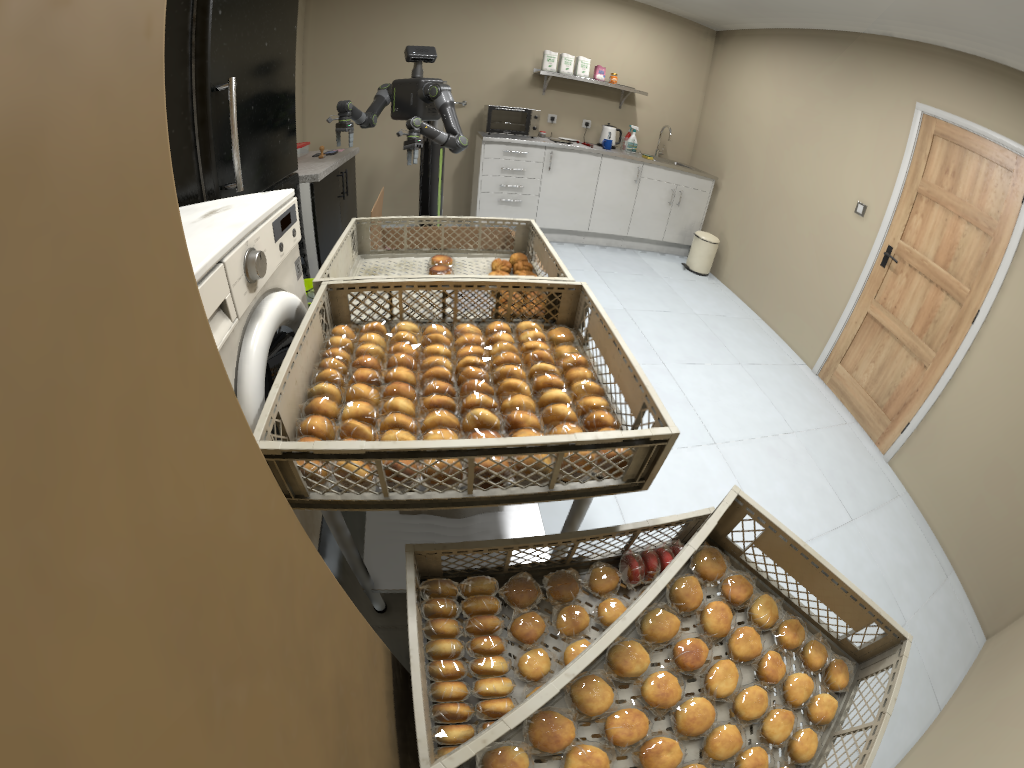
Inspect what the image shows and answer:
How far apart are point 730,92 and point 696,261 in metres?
1.769

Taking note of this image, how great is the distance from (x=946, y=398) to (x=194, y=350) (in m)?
2.748

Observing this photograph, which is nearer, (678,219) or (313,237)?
(313,237)

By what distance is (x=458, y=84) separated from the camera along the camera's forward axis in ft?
9.152

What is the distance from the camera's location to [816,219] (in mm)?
2110

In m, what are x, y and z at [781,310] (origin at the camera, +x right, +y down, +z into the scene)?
(2.109, -0.575, 2.596)

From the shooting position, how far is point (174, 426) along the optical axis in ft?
0.360

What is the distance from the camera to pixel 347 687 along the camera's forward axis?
265 millimetres

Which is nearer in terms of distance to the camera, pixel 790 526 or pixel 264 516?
pixel 264 516

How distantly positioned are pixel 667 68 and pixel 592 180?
1.594m

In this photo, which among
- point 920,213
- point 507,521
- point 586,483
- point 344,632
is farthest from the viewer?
point 920,213

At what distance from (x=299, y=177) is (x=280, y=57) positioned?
601 mm

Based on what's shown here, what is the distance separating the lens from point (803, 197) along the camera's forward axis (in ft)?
7.168

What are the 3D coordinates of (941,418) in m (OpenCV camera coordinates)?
(2.377, 0.191, 1.276)

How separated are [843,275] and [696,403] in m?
1.529

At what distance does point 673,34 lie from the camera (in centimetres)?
256.9

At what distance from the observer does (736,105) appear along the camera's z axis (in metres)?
2.623

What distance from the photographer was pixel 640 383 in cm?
63.9

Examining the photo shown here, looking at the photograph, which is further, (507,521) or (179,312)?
(507,521)

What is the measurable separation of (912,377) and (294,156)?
3.406 m

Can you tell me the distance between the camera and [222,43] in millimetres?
586

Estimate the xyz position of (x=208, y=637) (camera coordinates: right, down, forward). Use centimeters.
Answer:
(-12.1, 10.1, 10.4)

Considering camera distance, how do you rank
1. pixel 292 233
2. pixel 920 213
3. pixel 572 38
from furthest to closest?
pixel 572 38 > pixel 920 213 > pixel 292 233
